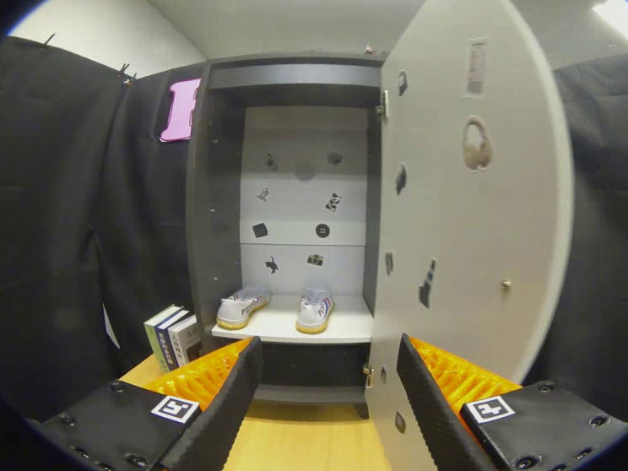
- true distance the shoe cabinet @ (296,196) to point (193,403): 70 cm
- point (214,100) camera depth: 50 cm
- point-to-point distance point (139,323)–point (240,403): 111 cm
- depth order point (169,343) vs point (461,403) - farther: point (169,343)
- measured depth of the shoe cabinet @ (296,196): 74 cm
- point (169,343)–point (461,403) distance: 73 cm
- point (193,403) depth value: 7 cm
